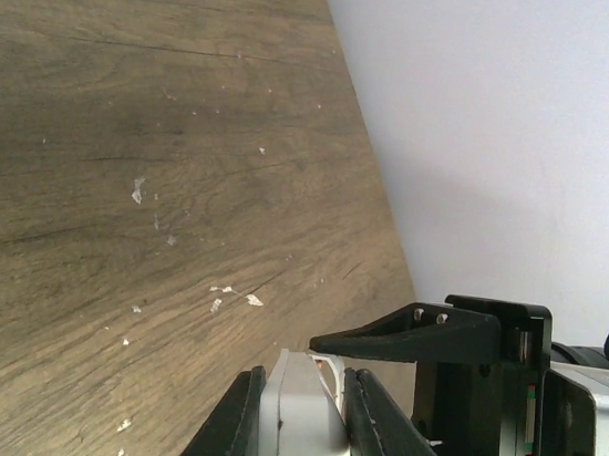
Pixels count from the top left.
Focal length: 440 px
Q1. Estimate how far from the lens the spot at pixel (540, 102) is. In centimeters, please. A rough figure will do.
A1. 66

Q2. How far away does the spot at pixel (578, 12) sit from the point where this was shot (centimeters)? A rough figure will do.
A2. 61

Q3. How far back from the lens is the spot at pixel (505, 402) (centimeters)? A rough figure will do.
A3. 18

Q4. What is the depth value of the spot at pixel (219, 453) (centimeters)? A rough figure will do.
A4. 6

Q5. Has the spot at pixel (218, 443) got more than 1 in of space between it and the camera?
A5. Yes.

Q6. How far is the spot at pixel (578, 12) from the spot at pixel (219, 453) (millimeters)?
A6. 758

